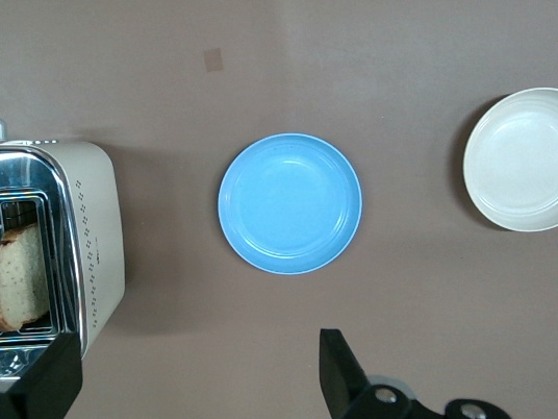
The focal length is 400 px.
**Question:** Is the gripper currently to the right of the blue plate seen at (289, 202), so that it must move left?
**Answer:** no

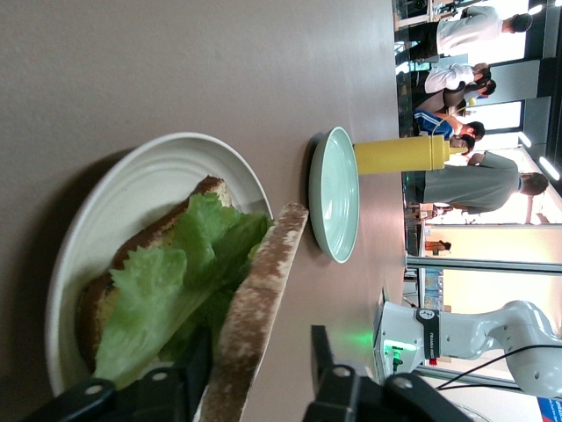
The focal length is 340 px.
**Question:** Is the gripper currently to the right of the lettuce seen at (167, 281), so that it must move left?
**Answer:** yes

